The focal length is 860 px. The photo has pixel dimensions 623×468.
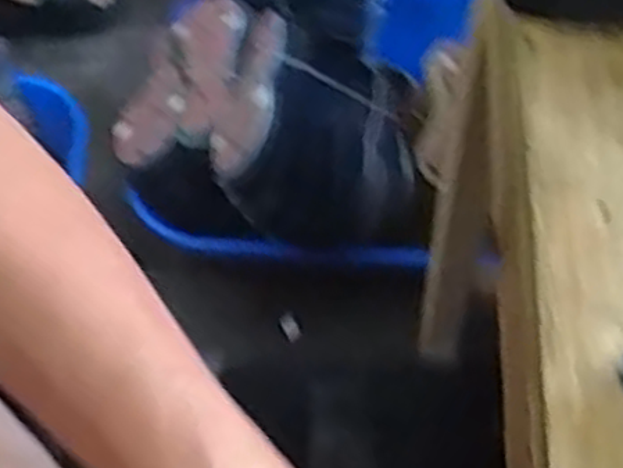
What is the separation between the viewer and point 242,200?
3.287ft

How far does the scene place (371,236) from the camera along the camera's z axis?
98.7 cm

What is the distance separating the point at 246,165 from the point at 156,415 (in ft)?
2.467

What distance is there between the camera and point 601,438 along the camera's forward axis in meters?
0.318

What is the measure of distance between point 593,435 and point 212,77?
0.796 metres

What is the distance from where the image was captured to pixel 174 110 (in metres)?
1.051

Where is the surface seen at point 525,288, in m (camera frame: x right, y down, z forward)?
(0.095, 0.024, 0.377)

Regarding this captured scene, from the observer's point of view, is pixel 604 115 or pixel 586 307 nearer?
pixel 586 307

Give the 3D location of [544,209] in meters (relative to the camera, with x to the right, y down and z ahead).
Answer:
(0.103, -0.011, 0.376)

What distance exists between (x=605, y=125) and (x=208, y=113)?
0.667 metres

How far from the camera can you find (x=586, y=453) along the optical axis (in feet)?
1.026

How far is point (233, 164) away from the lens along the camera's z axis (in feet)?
3.161

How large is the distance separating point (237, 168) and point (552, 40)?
0.556 m

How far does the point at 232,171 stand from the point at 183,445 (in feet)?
2.519

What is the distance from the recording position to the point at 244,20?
1.064 meters

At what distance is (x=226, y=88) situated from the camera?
3.332ft

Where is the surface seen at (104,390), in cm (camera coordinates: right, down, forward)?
(-5.4, 4.1, 22.5)

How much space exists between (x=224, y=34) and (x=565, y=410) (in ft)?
2.716

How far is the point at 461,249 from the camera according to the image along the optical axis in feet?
3.201
